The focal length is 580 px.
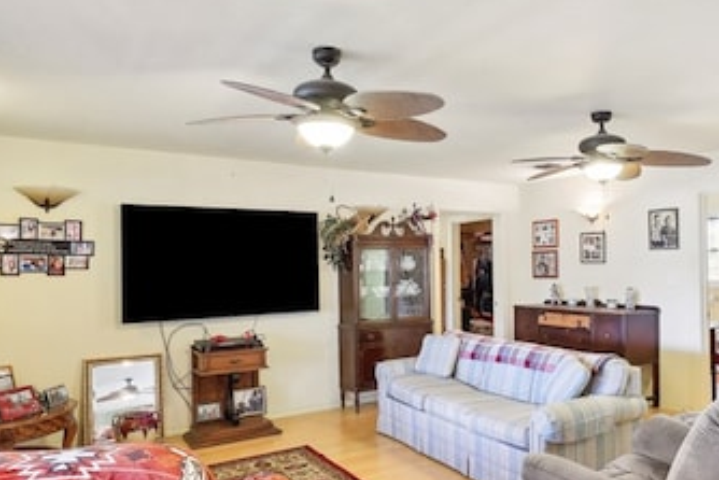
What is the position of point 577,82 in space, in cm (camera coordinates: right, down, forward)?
(118, -83, 297)

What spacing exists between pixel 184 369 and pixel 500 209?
12.6ft

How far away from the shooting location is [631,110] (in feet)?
11.4

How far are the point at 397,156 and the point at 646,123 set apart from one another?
6.80 feet

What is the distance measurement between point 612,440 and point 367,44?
2.64m

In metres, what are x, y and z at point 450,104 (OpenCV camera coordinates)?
(0.57, -0.81, 3.44)

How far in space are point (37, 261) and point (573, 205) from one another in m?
4.96

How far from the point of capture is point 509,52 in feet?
8.50

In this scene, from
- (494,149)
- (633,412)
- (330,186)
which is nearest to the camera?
(633,412)

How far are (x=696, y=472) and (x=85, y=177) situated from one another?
460cm

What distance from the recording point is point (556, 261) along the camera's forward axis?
6.32 m

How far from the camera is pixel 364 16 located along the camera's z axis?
2.27 metres

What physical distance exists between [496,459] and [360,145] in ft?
8.38

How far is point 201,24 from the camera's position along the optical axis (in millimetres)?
2422

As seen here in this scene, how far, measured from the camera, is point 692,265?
4.87m

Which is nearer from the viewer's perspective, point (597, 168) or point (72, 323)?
point (597, 168)

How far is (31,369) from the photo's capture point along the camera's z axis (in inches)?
181

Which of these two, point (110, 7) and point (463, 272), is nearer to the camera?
point (110, 7)

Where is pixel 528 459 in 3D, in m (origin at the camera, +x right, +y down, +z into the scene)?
(0.67, 0.86, 2.16)

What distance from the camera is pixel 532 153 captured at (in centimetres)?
481

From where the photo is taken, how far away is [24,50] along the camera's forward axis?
9.12 feet

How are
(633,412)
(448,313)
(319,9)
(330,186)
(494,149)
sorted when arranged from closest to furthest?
(319,9), (633,412), (494,149), (330,186), (448,313)
